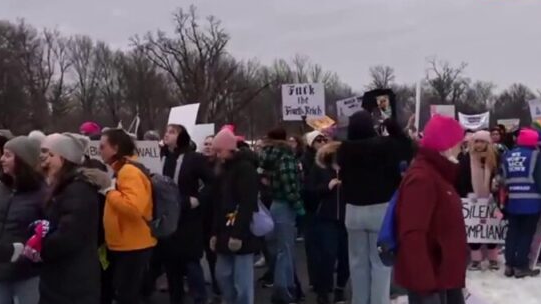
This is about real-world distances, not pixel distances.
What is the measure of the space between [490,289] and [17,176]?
491cm

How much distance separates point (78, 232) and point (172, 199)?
1224 mm

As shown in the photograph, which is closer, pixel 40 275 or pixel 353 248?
pixel 40 275

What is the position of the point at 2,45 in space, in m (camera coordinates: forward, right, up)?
(16.93, -6.48, 2.57)

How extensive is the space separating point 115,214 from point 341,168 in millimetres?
2066

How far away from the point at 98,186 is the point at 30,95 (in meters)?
28.3

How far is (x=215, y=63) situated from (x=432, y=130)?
25505mm

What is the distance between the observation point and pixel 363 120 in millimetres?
5887

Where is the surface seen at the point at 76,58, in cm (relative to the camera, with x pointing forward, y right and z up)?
(3841, -1063, 510)

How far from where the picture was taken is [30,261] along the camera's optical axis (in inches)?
165

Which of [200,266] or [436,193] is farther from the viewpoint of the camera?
[200,266]

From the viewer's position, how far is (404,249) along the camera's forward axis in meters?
3.69

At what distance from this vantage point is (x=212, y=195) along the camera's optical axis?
6271mm

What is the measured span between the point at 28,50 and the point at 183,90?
19.5ft

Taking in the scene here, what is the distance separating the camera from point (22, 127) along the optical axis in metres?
31.3

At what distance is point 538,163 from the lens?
7815 millimetres

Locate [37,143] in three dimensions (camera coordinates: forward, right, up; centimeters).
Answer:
(460, -154, 6)

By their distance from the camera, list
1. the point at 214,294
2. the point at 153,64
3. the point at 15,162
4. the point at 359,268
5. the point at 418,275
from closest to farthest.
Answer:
the point at 418,275 → the point at 15,162 → the point at 359,268 → the point at 214,294 → the point at 153,64

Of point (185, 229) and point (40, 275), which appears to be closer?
point (40, 275)

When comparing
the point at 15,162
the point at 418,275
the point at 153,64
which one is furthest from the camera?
the point at 153,64

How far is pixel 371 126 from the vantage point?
5.91 m

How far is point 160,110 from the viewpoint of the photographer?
32660 mm

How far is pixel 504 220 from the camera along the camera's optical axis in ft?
26.8
